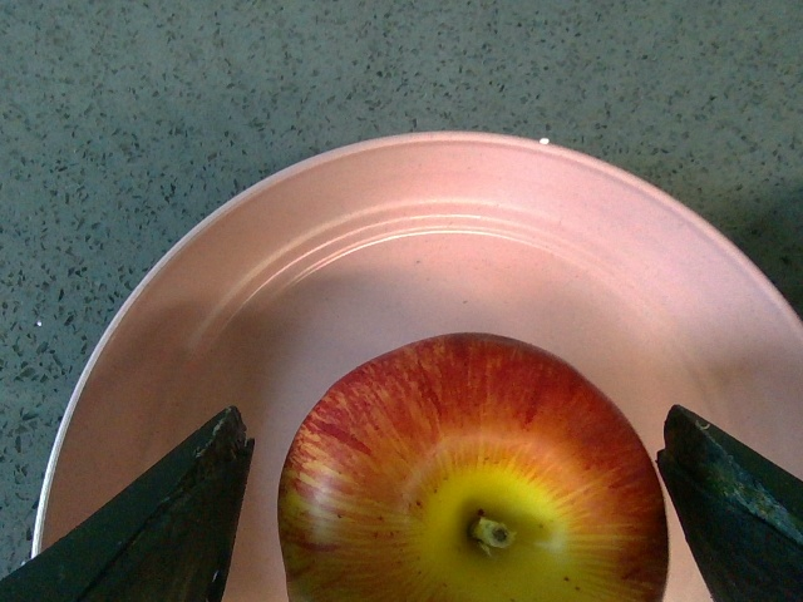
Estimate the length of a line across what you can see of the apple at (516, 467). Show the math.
True size ≈ 6.5 cm
Edge pixels: (284, 467), (651, 467)
Apparent size = 651 − 284 = 367 px
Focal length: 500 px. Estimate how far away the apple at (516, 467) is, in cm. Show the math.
Distance from the camera = focal length × true size / apparent size = 500 × 6.5 / 367 = 8.9 cm
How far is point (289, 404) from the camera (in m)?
0.149
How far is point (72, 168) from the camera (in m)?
0.174
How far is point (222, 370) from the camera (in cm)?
14.5
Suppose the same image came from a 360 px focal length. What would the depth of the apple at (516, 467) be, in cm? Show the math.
Distance from the camera = focal length × true size / apparent size = 360 × 6.5 / 367 = 6.4 cm
